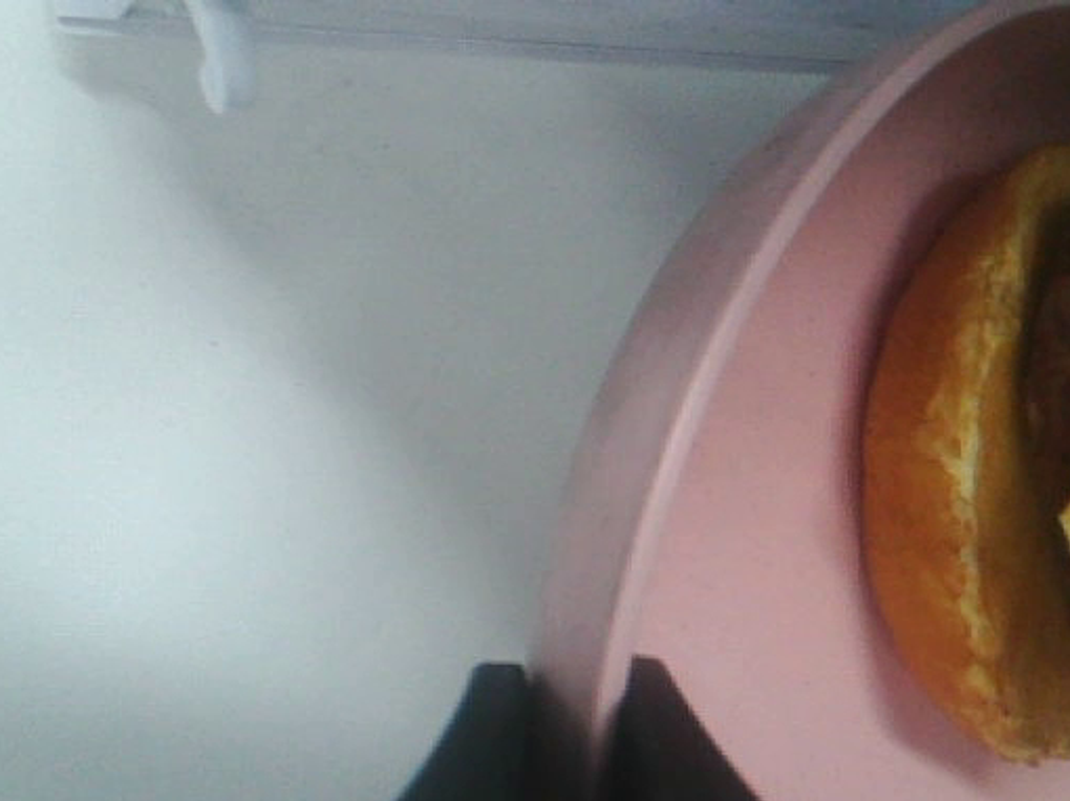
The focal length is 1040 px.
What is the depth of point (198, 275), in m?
0.220
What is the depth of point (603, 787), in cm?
10.0
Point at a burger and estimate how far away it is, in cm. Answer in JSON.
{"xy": [978, 527], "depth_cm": 15.0}
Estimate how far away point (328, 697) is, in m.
0.251
